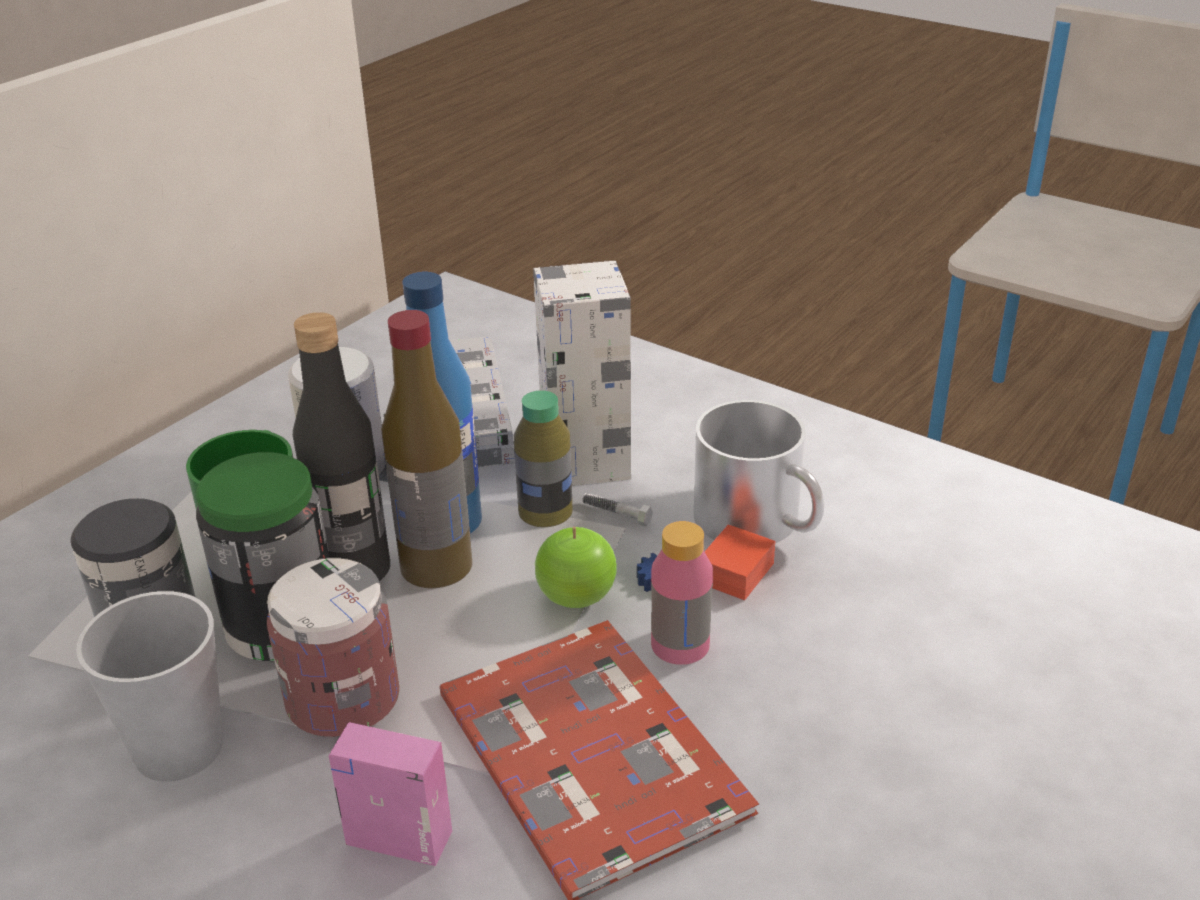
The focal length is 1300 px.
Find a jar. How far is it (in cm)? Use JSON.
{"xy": [256, 539], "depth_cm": 91.3}
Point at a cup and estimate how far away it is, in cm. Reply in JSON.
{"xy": [168, 702], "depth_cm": 84.2}
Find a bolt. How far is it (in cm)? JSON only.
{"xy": [620, 508], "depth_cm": 112.0}
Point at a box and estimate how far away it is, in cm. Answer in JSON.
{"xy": [487, 401], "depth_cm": 121.8}
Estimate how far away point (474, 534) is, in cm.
110.9
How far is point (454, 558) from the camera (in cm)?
104.3
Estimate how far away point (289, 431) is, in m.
1.248
